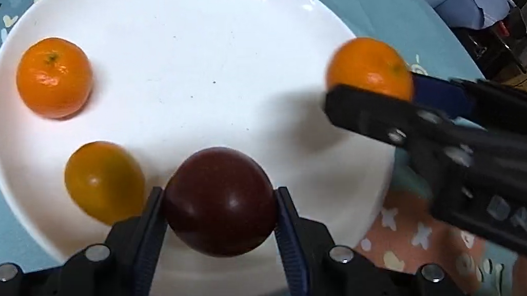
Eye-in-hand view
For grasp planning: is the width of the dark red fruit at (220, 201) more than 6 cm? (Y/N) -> N
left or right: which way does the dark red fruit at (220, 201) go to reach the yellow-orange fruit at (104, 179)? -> left
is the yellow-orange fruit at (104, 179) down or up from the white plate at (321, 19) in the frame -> down
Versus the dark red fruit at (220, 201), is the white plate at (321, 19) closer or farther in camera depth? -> farther
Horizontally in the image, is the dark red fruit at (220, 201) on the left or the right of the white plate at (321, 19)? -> left
